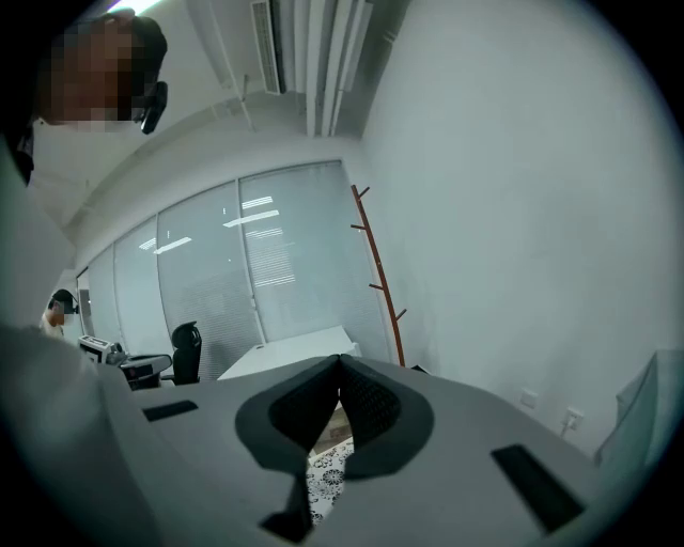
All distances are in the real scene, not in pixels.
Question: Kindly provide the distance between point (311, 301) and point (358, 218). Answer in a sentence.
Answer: A straight line from point (311, 301) to point (358, 218) would be 0.85 m long.

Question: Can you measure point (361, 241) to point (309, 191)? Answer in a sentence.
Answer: As the crow flies, point (361, 241) to point (309, 191) is 0.67 m.

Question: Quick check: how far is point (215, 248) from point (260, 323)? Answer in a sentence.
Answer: From point (215, 248) to point (260, 323) it is 0.78 m.

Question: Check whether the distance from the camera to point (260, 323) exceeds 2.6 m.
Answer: Nope

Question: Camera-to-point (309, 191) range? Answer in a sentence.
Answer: Measured from the camera, point (309, 191) is 1.37 m away.

